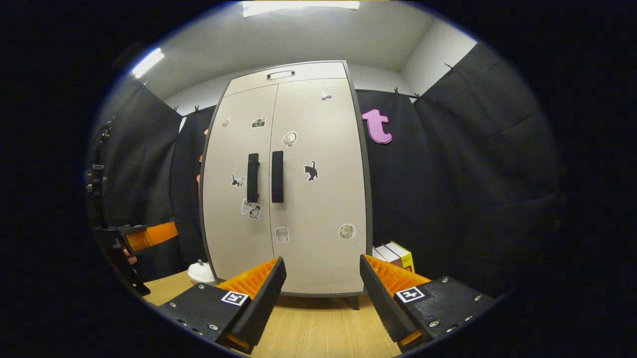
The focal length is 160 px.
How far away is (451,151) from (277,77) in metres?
1.027

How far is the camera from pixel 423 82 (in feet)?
4.203

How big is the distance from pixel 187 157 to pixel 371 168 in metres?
1.143

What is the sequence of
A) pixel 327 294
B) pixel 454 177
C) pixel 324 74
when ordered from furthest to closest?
pixel 454 177
pixel 324 74
pixel 327 294

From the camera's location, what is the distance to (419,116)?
0.965 metres

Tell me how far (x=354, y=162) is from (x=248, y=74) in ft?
2.111

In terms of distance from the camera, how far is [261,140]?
0.438 meters

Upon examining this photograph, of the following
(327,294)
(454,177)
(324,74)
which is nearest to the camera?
(327,294)

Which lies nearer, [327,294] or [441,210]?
[327,294]

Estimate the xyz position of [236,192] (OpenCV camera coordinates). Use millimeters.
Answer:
(-247, 31, 427)

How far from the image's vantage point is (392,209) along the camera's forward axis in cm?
82.3

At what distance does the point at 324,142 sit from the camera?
422 mm

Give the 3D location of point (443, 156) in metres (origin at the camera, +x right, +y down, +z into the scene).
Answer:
(0.790, -0.188, 0.775)

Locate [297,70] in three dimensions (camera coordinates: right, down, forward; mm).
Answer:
(-88, -515, 485)

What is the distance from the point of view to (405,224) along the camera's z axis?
31.54 inches

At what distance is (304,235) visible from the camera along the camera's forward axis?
393 mm

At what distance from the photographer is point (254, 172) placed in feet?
1.292

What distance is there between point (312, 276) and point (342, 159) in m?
0.376

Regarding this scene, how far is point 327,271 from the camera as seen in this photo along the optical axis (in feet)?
1.226

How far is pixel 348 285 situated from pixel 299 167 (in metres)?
0.405

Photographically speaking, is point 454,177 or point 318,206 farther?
point 454,177

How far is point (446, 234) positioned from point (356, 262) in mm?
763

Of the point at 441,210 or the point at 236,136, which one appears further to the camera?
the point at 441,210
